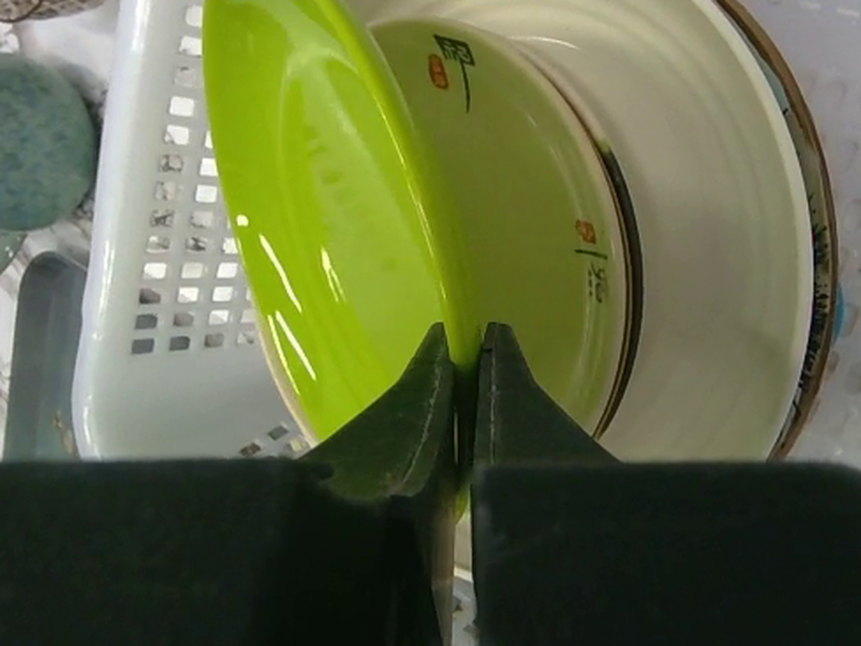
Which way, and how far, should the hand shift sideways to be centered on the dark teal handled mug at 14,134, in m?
0.258 m left
